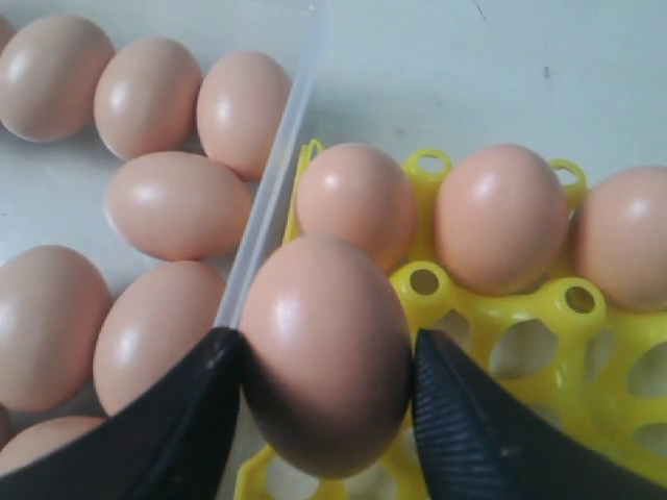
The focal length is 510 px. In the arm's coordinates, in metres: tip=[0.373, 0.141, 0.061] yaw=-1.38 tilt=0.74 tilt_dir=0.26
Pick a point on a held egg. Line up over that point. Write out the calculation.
Held egg: pixel (324, 302)
Spot straight below the gripper: (329, 364)
Offset right in the image ~ 0.000 m
Offset up in the image ~ 0.010 m
Image right, in the arm's axes = (cos(yaw), sin(yaw)) = (cos(-1.38), sin(-1.38)) = (0.190, -0.982)
Image up, in the arm's axes = (-sin(yaw), cos(yaw)) = (0.982, 0.190)
Move = offset right * image right + offset up * image up = 0.000 * (0.190, -0.982) + 0.010 * (0.982, 0.190) = (0.010, 0.002) m
Target = tip + move = (0.373, 0.141) + (0.010, 0.002) = (0.383, 0.143) m
Distance to move = sqrt(0.010**2 + 0.002**2) = 0.010 m
Lined up already (within 0.02 m)? 0.010 < 0.02, so yes
